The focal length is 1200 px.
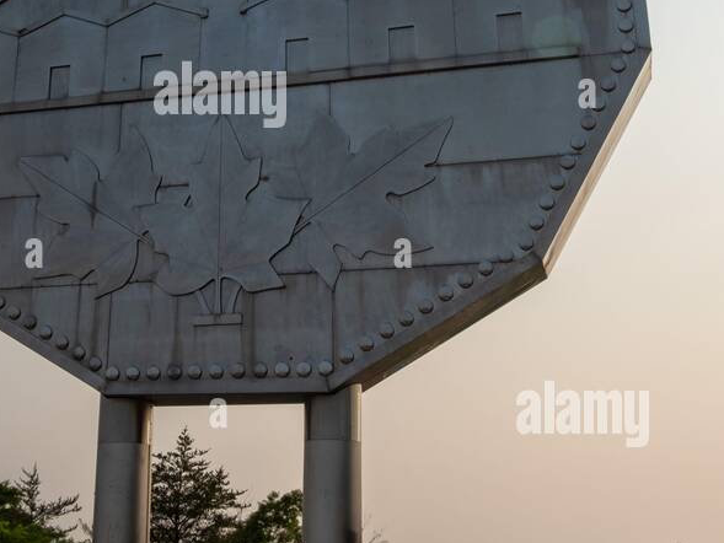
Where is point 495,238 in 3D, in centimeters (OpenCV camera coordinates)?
(118, -30, 1085)

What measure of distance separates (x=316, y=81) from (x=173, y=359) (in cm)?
298

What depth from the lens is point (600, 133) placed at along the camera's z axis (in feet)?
35.5

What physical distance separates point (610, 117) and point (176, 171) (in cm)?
407

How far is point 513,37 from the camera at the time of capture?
11.2 m

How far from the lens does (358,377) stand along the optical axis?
35.7 ft

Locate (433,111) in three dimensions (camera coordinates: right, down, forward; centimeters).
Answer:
(66, -149, 1123)

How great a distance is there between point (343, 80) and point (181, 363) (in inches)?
122

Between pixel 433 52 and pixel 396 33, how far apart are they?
425 millimetres

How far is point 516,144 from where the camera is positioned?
11.0 m

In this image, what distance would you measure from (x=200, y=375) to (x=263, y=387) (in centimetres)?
61

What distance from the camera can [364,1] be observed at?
1166 centimetres

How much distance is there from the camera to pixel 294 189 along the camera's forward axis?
444 inches

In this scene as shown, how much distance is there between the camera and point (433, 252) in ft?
35.8

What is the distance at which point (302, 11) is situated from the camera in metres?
11.7

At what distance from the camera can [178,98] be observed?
11757mm

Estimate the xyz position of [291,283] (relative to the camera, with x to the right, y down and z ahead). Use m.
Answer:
(-0.65, 0.11, 11.11)

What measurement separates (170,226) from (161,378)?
1.46 meters
